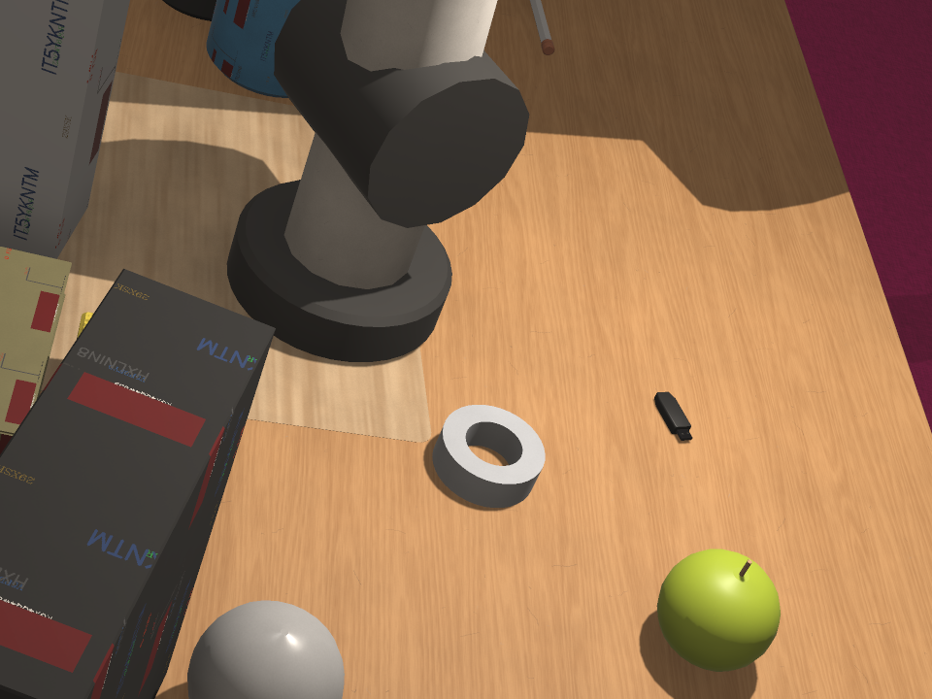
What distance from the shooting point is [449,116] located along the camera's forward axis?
2.705ft

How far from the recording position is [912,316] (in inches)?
108.89

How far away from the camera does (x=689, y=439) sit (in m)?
0.96

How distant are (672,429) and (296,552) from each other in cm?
25.8

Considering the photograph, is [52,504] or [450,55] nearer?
[52,504]

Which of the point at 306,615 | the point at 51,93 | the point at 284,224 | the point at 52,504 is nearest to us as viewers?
the point at 52,504

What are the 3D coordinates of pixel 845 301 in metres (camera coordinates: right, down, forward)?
(0.256, -0.032, 1.119)

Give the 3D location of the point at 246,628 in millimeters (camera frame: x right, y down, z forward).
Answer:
(-91, 116, 687)

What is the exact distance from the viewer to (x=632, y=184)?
114.3cm

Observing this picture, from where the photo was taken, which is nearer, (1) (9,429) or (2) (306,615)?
(2) (306,615)

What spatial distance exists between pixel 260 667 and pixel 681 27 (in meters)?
0.81

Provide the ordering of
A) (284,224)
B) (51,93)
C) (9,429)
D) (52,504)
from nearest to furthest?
1. (52,504)
2. (9,429)
3. (51,93)
4. (284,224)

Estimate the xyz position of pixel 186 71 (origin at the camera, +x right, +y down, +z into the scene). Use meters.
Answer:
(-0.182, -0.181, 1.078)

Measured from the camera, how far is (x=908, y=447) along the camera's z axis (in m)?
1.02

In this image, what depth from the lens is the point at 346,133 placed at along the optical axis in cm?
83.2

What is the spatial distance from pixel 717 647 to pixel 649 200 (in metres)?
0.41

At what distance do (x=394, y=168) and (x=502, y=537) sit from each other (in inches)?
7.81

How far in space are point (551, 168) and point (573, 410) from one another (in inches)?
9.33

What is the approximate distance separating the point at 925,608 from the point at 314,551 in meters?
0.35

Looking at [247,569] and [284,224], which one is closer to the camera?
[247,569]

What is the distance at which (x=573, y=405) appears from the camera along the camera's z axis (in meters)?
0.95

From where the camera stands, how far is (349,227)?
2.910 feet

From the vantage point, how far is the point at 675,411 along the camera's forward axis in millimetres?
967
